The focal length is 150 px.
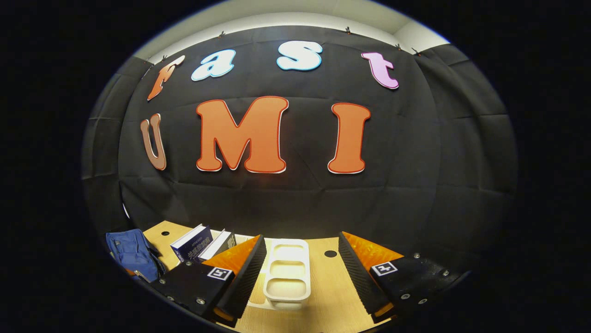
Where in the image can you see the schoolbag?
(131, 251)

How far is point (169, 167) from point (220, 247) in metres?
0.496

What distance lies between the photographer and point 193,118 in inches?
17.10

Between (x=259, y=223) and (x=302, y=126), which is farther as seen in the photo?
(x=259, y=223)

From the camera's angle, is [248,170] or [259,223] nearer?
[248,170]

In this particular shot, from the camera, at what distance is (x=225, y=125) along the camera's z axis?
44.5 centimetres

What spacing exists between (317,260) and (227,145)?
1.947 ft

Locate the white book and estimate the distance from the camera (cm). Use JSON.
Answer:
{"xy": [220, 243], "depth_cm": 27.0}

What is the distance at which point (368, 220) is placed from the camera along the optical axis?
57.0cm

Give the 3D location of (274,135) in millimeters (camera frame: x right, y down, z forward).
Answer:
(-70, -127, 461)

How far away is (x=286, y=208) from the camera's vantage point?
54.5 centimetres

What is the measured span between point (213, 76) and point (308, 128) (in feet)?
1.539

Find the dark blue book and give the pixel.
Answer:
(193, 243)

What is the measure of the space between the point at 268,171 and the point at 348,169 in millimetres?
280

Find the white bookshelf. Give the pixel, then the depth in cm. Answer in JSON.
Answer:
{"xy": [287, 273], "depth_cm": 25.9}

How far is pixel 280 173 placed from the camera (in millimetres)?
497

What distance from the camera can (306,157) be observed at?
0.487 m

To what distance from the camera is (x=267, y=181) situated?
507 millimetres

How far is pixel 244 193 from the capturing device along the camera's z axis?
52.5cm

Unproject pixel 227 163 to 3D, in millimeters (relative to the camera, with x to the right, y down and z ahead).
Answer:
(-243, -24, 482)
